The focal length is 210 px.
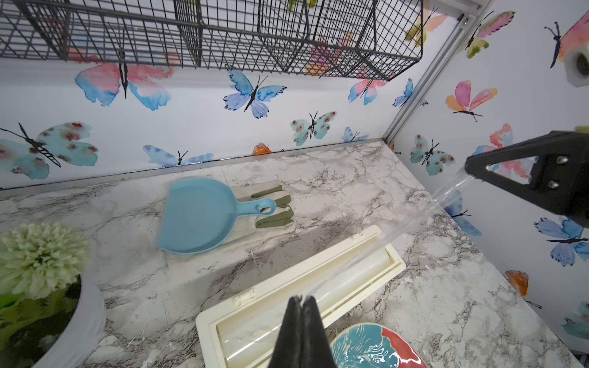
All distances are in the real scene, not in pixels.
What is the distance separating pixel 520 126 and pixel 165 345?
866mm

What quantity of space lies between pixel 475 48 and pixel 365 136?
36.2cm

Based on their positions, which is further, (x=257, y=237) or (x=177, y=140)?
(x=177, y=140)

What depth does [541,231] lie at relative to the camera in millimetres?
524

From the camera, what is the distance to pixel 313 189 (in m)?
0.55

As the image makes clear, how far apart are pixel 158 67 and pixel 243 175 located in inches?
9.86

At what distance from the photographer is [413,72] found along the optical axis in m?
0.63

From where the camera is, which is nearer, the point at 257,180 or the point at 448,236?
the point at 257,180

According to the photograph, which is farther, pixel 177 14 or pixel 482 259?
pixel 482 259

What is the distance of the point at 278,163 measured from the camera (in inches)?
22.30

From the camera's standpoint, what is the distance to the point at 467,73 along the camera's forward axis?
1.962ft

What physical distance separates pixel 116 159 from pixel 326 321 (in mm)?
480

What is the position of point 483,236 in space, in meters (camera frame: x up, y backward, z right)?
(-0.140, -0.628, 0.568)

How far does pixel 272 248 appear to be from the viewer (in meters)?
0.42

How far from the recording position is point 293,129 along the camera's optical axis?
571mm

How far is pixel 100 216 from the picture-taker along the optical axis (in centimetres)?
36.2

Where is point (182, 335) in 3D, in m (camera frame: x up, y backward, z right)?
(-0.202, -0.300, -0.167)
